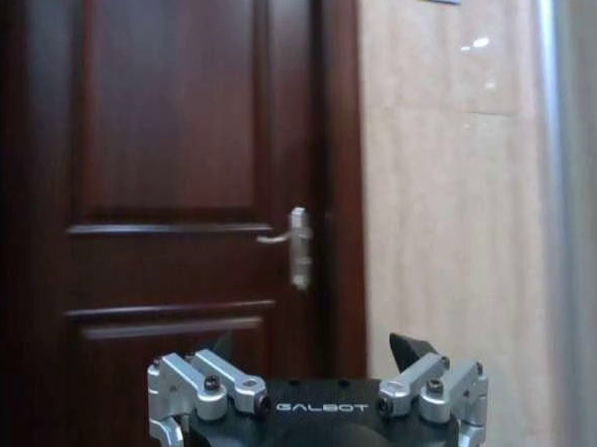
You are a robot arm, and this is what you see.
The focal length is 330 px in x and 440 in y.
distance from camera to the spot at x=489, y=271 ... 0.747 meters.
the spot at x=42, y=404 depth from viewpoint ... 0.655 meters.
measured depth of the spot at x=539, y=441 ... 0.743 meters.
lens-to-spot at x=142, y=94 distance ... 0.742 meters.
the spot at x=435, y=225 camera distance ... 0.730 meters.
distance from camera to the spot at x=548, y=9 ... 0.804 meters.
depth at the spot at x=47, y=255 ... 0.683 meters.
